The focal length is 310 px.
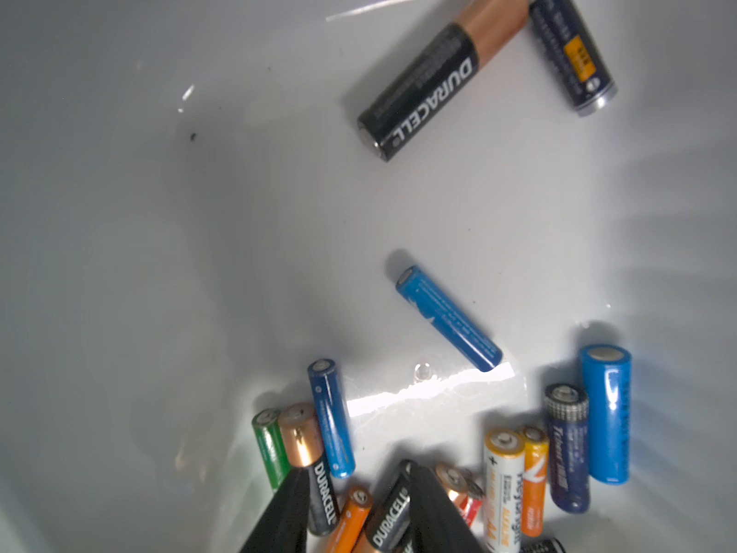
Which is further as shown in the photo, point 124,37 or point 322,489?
point 322,489

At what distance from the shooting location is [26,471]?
12.0cm

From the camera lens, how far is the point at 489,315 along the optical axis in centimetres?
11.0

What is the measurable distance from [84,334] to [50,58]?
3.15 inches

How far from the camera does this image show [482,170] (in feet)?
0.32

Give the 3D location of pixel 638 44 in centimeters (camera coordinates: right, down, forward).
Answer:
(7.6, -6.1, 9.2)

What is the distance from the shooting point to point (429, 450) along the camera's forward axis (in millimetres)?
123

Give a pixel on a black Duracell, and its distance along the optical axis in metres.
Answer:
[390,517], 0.118 metres

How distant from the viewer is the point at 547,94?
3.72 inches

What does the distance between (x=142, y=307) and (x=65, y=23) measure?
78 mm

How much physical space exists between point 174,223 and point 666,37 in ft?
0.50

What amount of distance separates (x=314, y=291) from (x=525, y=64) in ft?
0.29

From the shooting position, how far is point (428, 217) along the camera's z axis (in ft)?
0.33

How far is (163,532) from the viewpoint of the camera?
0.13 meters

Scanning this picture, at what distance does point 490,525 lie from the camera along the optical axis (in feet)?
0.39

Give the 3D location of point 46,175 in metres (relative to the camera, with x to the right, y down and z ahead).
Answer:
(-0.100, -0.029, 0.095)

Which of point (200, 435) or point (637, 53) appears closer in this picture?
point (637, 53)

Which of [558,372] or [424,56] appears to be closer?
[424,56]
